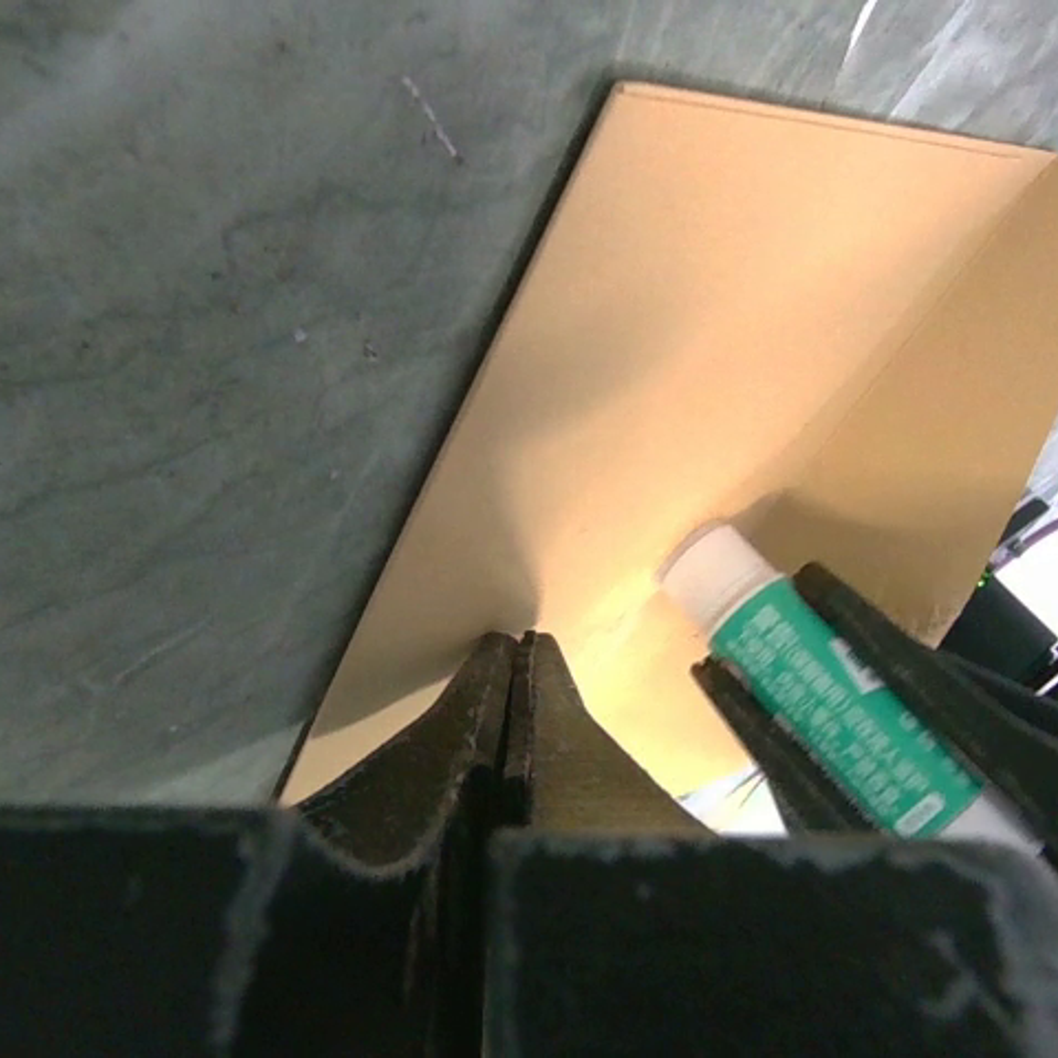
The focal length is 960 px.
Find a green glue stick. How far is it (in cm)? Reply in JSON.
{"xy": [821, 693], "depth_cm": 16.0}
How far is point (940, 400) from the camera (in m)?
0.172
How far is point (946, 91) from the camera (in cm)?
11.0
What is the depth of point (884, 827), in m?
0.154
